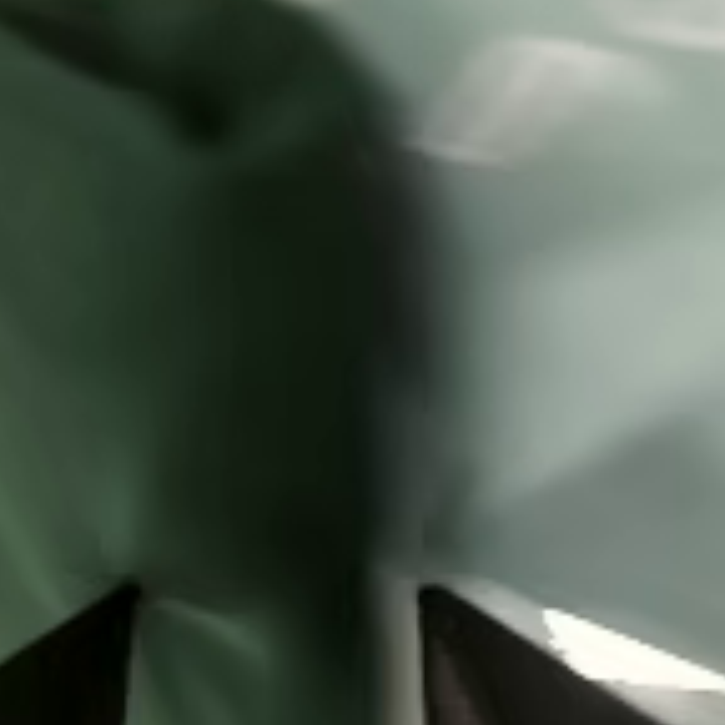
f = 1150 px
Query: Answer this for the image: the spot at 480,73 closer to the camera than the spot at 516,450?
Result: Yes.
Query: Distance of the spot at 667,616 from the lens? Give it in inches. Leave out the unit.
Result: 6
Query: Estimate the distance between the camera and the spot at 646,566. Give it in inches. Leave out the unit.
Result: 6
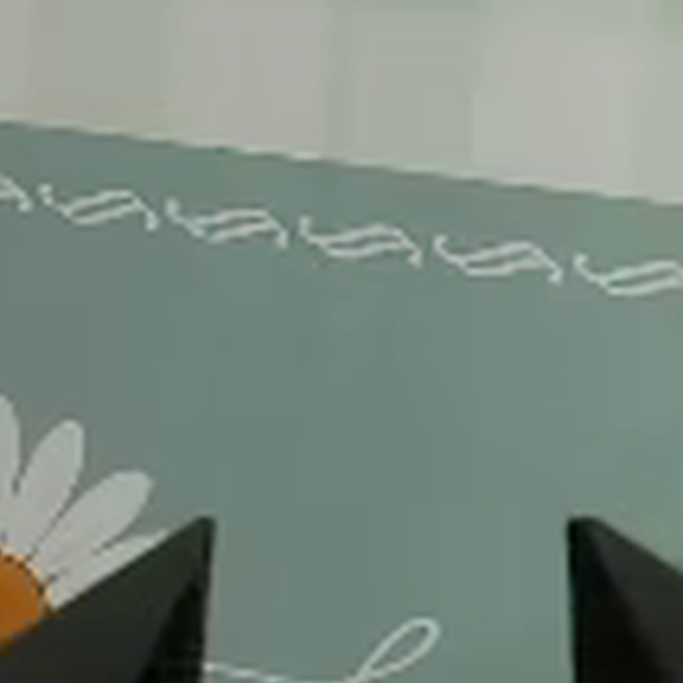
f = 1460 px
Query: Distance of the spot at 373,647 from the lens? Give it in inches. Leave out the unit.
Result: 15
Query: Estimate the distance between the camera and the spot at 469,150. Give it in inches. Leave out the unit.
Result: 14
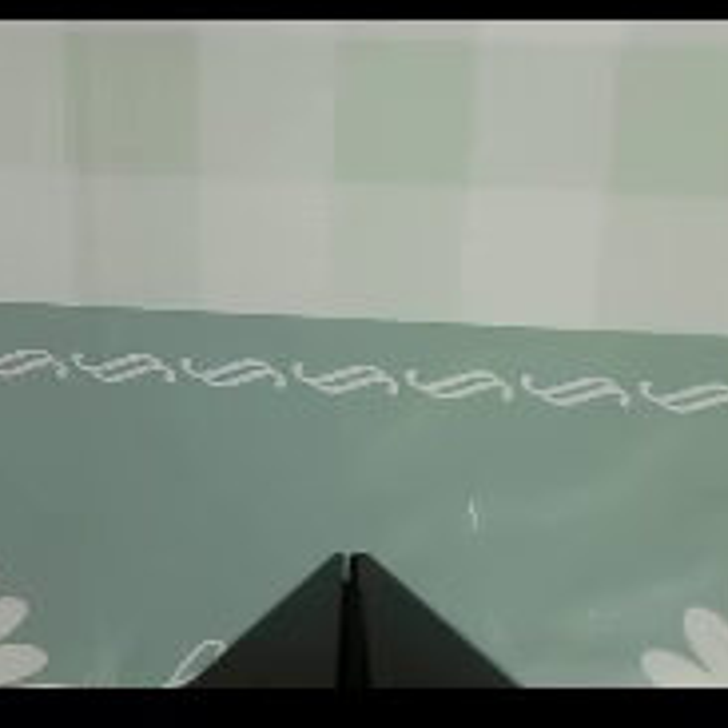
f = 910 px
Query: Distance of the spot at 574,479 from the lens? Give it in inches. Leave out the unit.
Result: 12
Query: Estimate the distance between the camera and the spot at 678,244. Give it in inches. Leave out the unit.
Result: 11
